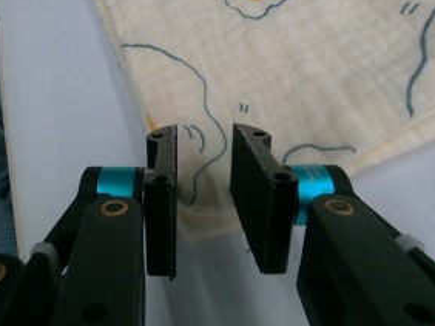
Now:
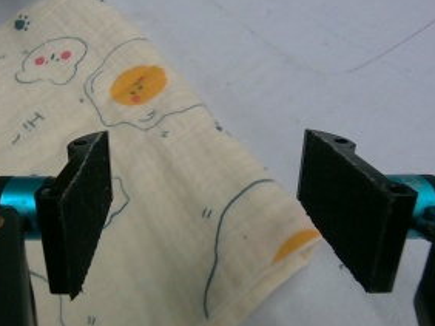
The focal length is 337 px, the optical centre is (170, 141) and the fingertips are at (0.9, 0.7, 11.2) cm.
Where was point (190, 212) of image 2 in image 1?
[380, 10]
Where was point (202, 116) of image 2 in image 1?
out of view
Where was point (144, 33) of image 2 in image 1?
out of view
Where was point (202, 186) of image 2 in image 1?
out of view
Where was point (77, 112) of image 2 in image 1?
out of view
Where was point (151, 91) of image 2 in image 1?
out of view
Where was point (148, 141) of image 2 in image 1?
out of view
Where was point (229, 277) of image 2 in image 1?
out of view
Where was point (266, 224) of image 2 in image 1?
out of view
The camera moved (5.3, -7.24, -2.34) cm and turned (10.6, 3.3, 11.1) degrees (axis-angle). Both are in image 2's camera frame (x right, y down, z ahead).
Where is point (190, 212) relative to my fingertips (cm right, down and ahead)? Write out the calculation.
In image 1: (380, 10)
Lens distortion: small
Corrected for the turn = (380, 10) rotated by (-10.6, -3.3, -11.1) degrees = (322, 48)
Disparity in y = 48 − 212 = -164 px
Pixels from centre = 48 − 141 = -93 px
Depth = (focal length × move down − pixels from centre × move ahead) ÷ disparity = (337 × (-7.24) − (-93) × (-2.34)) ÷ (-164) = (-2439.88 − 217.62) ÷ (-164) = -2657.5 ÷ (-164) = 16.2 cm
Right of the camera = (x − centre x) × depth ÷ focal length = (190 − 170) × 16.2 ÷ 337 = 1.0 cm
Down from the camera = (y − centre y) × depth ÷ focal length = (212 − 141) × 16.2 ÷ 337 = 3.4 cm
Offset = (right, down, depth) − fingertips = (1.0, 3.4, 16.2) − (0.9, 0.7, 11.2) = (0.1, 2.7, 5.0) cm
Is that point where the fingertips would close? no
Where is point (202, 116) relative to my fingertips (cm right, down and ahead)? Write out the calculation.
In image 1: out of view, so can't triangulate
Estimated depth ≈ 18.0 cm
Right of the camera = (x − centre x) × depth ÷ focal length = (202 − 170) × 18.0 ÷ 337 = 1.7 cm
Down from the camera = (y − centre y) × depth ÷ focal length = (116 − 141) × 18.0 ÷ 337 = -1.3 cm
Offset = (right, down, depth) − fingertips = (1.7, -1.3, 18.0) − (0.9, 0.7, 11.2) = (0.8, -2.0, 6.8) cm
Is that point where the fingertips would close? no
